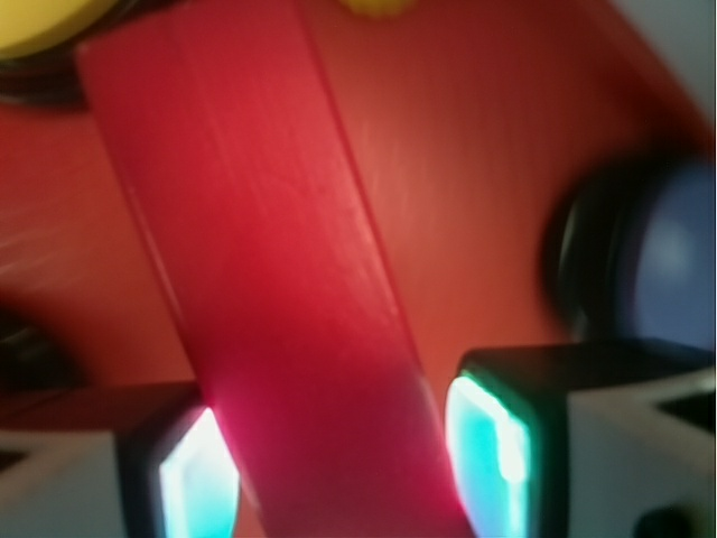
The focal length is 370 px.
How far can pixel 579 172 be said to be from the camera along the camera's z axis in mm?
141

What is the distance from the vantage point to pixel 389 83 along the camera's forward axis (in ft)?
0.411

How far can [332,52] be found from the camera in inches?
4.76

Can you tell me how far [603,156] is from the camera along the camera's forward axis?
14.1 cm
